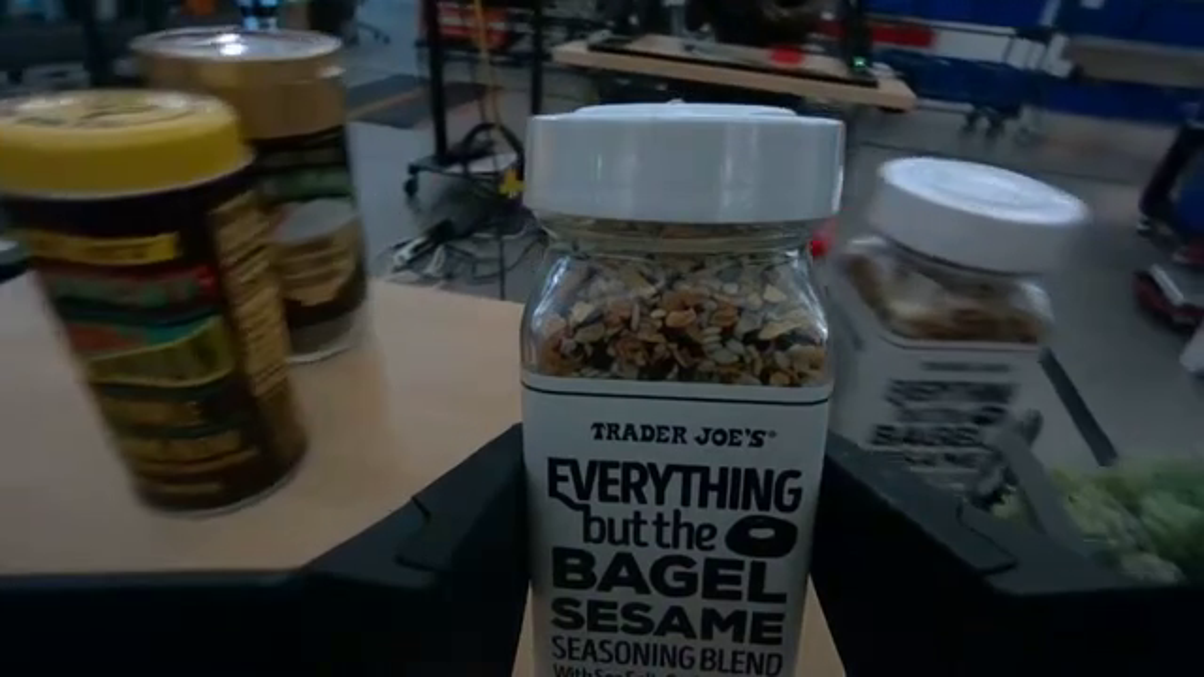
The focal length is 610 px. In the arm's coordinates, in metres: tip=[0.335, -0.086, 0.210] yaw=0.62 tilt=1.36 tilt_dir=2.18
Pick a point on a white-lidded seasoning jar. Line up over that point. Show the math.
White-lidded seasoning jar: at (678, 378)
Spot straight below the gripper: (638, 669)
Error right in the image ≈ -0.003 m
Error up in the image ≈ -0.021 m, after correcting for the viewing angle (in raw pixels, the point is above the landing spot)
Image right, in the arm's axes = (cos(yaw), sin(yaw)) = (cos(0.62), sin(0.62)) = (0.814, 0.581)
Image up, in the arm's axes = (-sin(yaw), cos(yaw)) = (-0.581, 0.814)
Move = error right × image right + error up × image up = -0.003 × (0.814, 0.581) + (-0.021) × (-0.581, 0.814) = (0.010, -0.019) m
Goal = tip + move = (0.335, -0.086) + (0.010, -0.019) = (0.345, -0.105) m
Distance to move = √(0.010² + (-0.019)²) = 0.021 m
Lined up already (within 0.02 m)? 0.021 ≥ 0.02, so no
